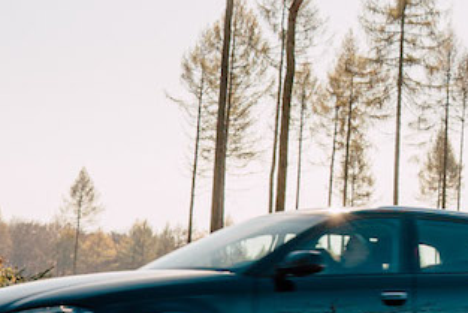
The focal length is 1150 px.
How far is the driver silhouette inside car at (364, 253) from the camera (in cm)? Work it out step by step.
Endpoints: (340, 257), (381, 257)
Real size ≈ 30.6 cm
Size in the image = 381 - 340 = 41 px
Depth = focal length · real size / size in the image = 1150 · 30.6 / 41 = 858.3 cm
